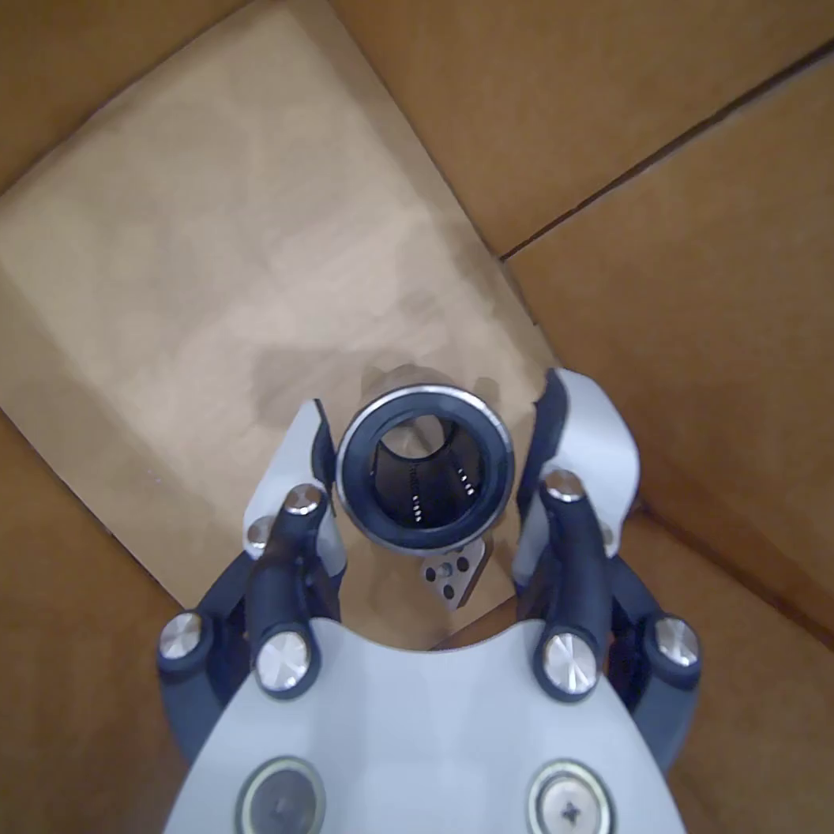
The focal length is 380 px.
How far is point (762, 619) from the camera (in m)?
0.119
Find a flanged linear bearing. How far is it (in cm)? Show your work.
Location: (375, 520)
Opposite edges: (336, 477), (514, 462)
Span in pixels = √((514 − 336)² + (477 − 462)²) = 179 px
Physical span ≈ 4.9 cm
Distance from the camera = focal length × physical span ÷ span in pixels = 380 × 4.9 ÷ 179 = 10.4 cm
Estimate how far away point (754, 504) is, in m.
0.102
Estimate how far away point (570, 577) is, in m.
0.068
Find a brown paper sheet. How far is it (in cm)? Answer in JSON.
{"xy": [188, 238], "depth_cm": 14.6}
